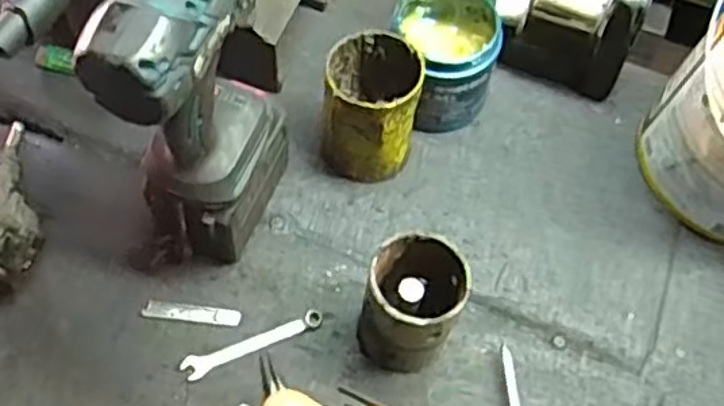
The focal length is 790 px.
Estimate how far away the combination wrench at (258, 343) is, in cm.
60.6
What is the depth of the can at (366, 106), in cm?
64.7
